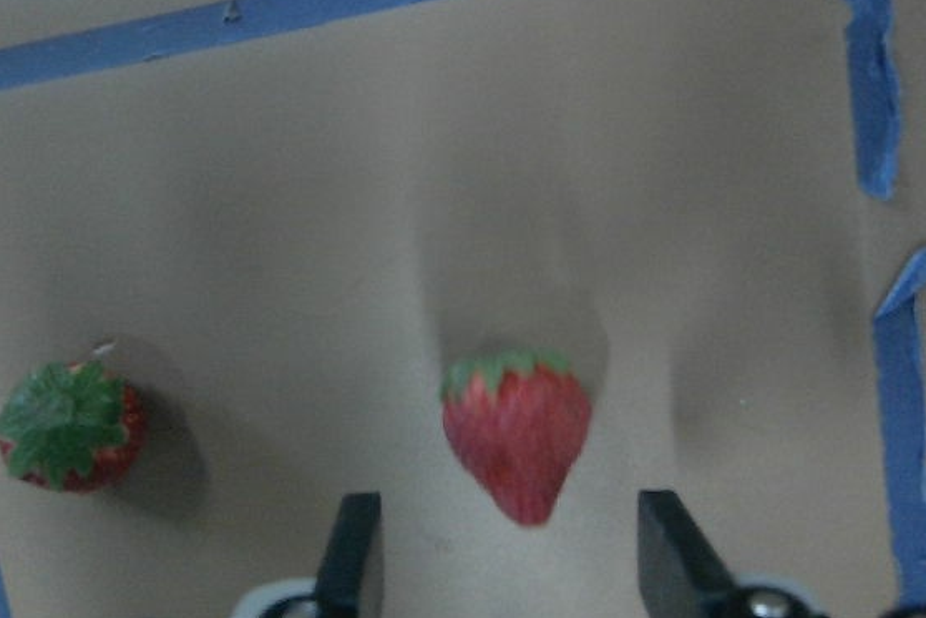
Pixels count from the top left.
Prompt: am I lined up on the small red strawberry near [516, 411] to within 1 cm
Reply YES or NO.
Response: NO

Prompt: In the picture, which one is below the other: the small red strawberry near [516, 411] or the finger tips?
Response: the finger tips

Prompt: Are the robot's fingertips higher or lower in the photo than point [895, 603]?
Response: higher

